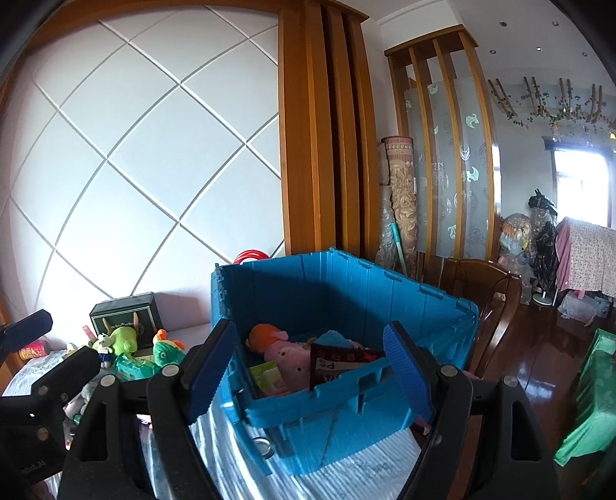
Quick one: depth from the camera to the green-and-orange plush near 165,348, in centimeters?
56.3
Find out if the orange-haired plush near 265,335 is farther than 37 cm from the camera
yes
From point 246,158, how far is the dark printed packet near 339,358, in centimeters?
85.1
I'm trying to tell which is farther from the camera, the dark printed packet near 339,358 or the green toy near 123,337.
green toy
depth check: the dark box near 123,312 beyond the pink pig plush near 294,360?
yes
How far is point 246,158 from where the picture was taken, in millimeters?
917
